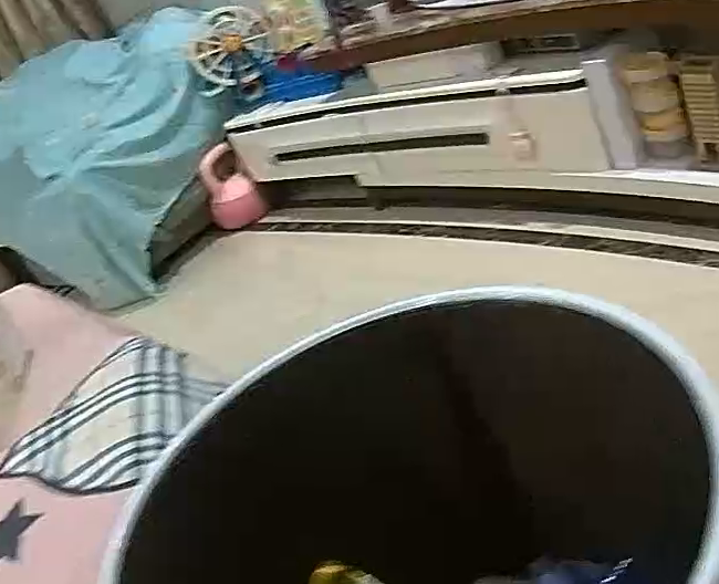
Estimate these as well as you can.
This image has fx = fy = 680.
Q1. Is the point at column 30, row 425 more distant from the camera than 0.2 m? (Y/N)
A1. Y

